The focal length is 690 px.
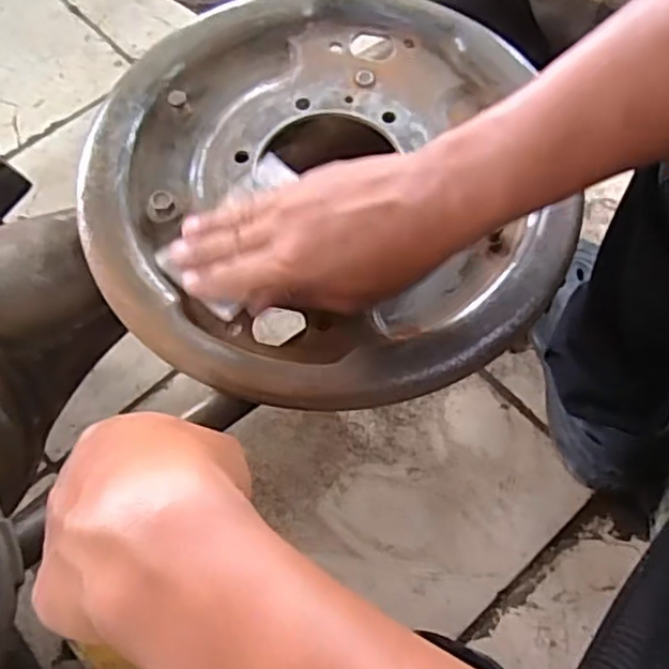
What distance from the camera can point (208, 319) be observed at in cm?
39.1

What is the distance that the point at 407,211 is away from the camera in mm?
335

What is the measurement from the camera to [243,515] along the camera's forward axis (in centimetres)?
20.1

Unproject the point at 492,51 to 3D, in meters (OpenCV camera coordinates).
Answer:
(0.104, -0.186, 0.460)

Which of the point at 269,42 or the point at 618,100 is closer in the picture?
the point at 618,100

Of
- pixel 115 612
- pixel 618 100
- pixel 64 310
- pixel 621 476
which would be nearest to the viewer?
pixel 115 612

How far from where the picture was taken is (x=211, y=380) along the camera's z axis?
1.215ft

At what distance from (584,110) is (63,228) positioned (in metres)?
0.31

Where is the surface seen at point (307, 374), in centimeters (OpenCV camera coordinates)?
(-1.4, 2.1, 37.2)

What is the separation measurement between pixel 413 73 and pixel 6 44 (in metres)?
0.75

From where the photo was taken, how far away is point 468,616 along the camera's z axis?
642mm

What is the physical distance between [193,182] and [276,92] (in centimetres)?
8.5

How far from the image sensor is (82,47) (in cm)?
97.3

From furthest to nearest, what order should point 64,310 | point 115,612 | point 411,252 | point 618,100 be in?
point 64,310
point 411,252
point 618,100
point 115,612

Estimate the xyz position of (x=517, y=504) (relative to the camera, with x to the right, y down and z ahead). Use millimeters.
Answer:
(183, 171, 690)

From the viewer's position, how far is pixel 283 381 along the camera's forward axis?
14.55 inches

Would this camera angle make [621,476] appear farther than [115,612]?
Yes

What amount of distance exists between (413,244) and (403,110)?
0.501 feet

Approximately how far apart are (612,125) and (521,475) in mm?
464

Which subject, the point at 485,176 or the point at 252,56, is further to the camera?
the point at 252,56

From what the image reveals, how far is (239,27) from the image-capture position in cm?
47.1

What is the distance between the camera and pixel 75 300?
0.43 metres

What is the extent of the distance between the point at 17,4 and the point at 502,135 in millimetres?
947
